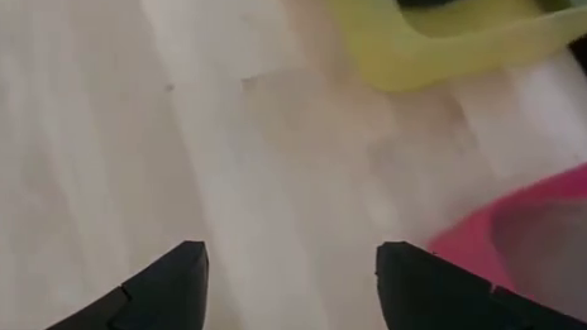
Looking at the image, is the yellow bin at (499, 12) situated on the gripper's left or right?
Answer:
Going by the photo, right.
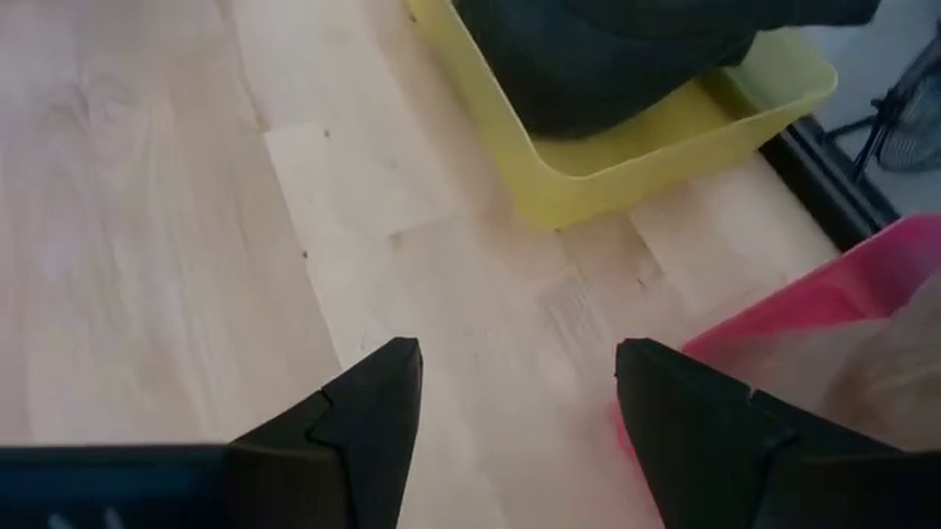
Looking at the image, is the yellow bin at (577, 178) situated on the gripper's left or right?
Answer:
Going by the photo, right.
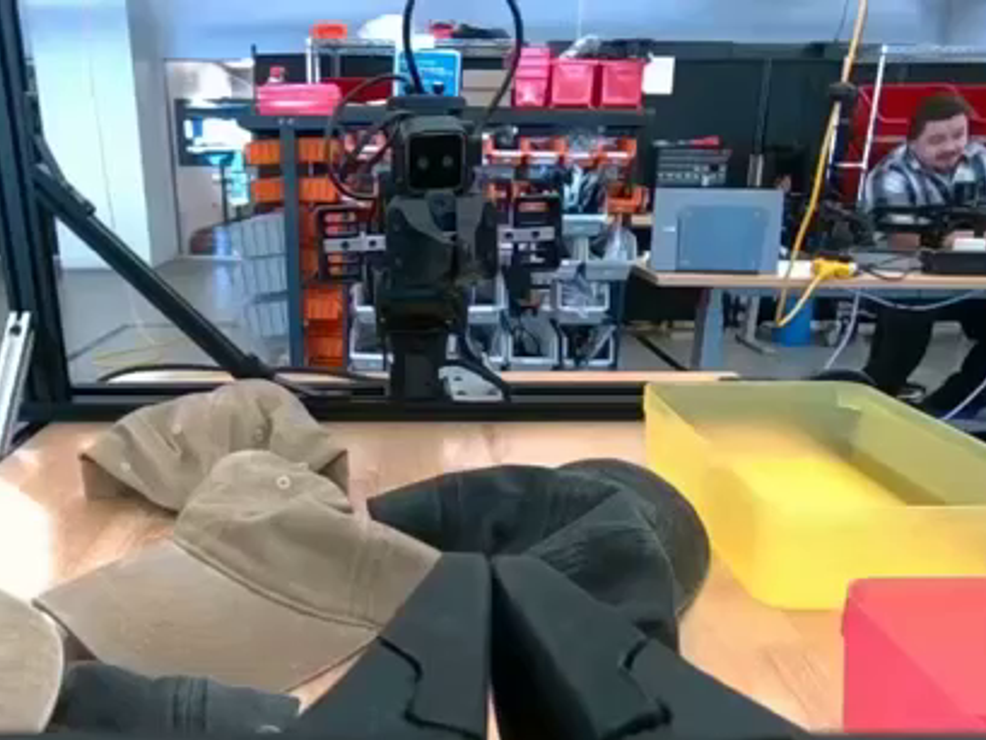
Looking at the image, is the yellow bin at (953, 519) situated on the gripper's left or right?
Answer:
Going by the photo, right.
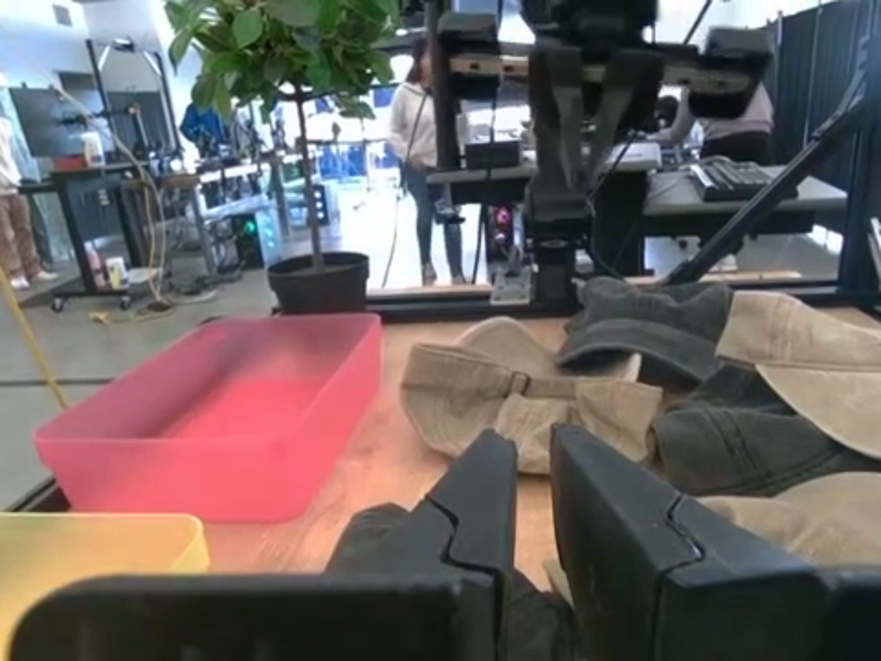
Looking at the image, is the tan hat at (872, 386) situated on the gripper's left or right?
Answer:
Going by the photo, right.
